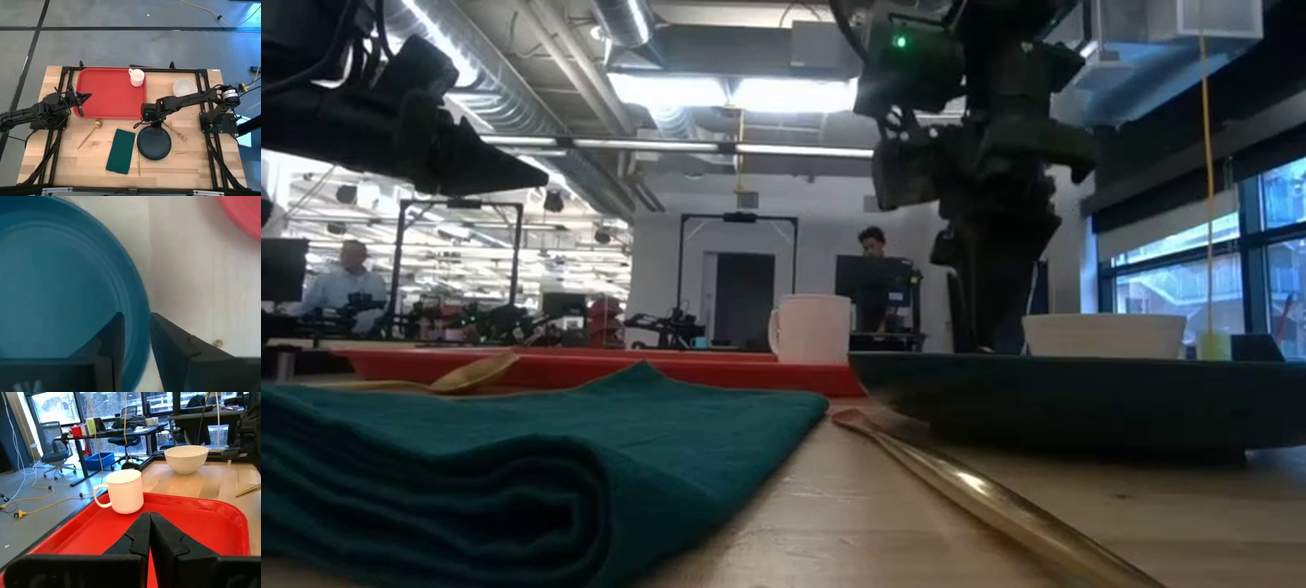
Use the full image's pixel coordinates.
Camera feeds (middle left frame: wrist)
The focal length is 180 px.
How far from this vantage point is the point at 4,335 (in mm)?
154

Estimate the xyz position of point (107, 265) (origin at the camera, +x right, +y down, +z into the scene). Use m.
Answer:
(-0.018, -0.023, 0.141)

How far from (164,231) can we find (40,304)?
0.398 feet

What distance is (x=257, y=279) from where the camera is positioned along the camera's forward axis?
0.471 ft

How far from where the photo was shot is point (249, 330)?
0.154 m

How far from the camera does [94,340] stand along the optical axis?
7.0 centimetres

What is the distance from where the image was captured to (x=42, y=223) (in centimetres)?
13.7

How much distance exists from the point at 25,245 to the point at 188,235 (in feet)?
0.442

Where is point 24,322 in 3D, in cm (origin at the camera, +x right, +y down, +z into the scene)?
(-9.5, 2.6, 15.1)

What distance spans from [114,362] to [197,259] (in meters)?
0.113

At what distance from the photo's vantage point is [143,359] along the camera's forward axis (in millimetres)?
149

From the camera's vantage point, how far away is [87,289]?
14.5 centimetres

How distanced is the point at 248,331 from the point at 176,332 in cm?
10.9

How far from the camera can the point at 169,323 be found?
91 mm
